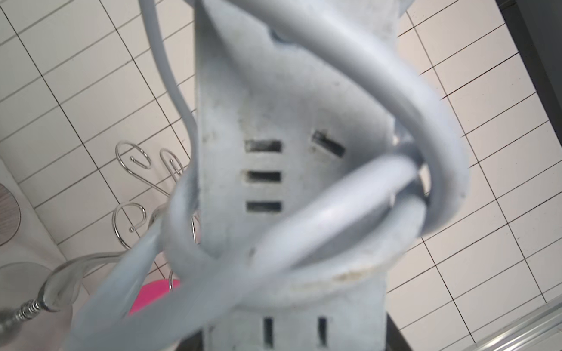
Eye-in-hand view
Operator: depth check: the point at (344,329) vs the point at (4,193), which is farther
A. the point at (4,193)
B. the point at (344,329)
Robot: A
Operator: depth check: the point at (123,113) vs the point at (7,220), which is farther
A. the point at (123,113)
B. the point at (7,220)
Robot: A
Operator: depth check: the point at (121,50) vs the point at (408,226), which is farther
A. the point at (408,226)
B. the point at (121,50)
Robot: B
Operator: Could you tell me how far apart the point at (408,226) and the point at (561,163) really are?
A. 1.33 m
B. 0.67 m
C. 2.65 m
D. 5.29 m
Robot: B
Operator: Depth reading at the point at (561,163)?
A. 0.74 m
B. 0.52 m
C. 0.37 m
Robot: B
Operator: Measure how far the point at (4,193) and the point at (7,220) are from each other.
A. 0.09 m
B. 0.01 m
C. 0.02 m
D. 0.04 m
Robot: D
